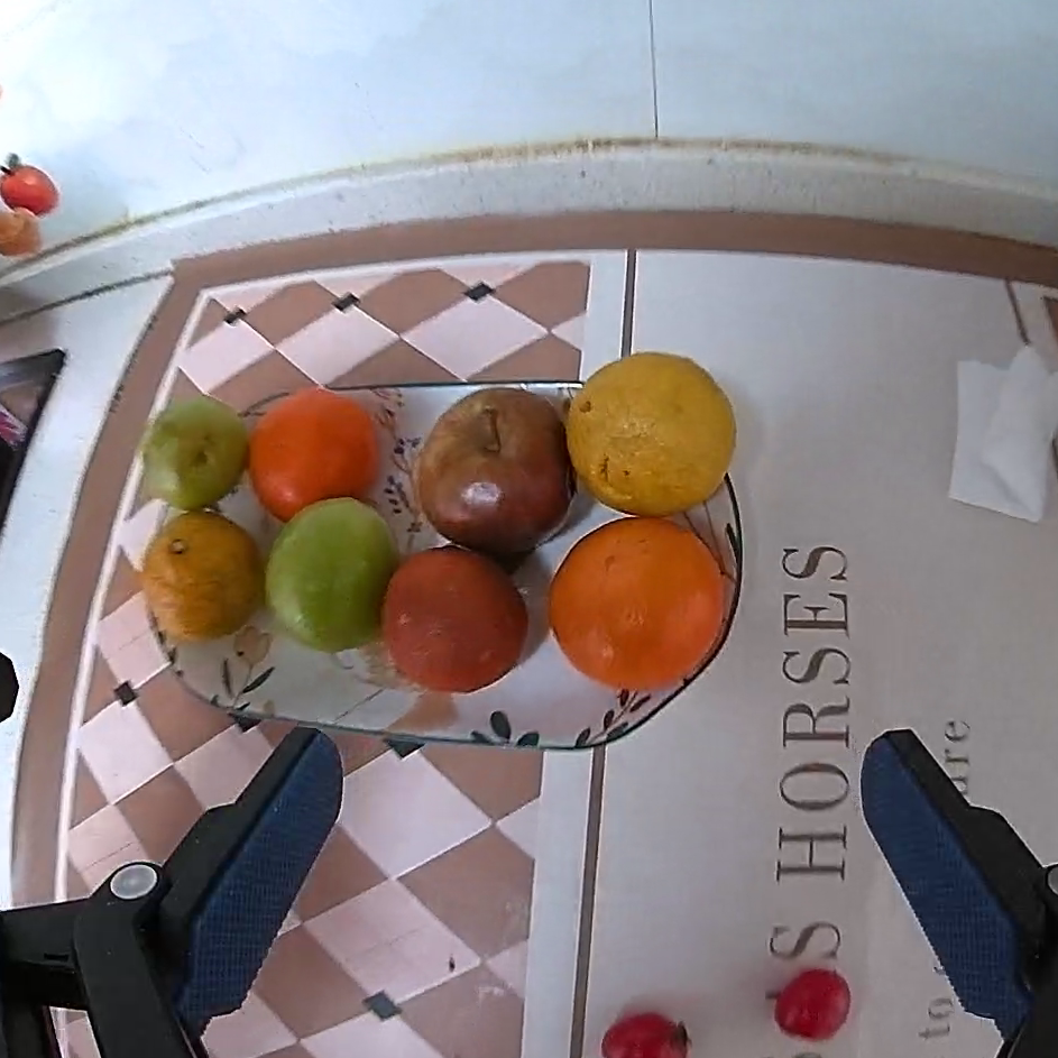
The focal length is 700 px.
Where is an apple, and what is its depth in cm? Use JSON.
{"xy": [494, 474], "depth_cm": 25.1}
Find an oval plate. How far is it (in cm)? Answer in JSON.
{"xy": [257, 675], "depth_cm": 28.0}
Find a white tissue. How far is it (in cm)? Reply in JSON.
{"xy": [1011, 412], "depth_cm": 28.0}
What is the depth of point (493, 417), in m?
0.258
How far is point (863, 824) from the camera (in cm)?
25.0
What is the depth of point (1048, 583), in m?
0.277
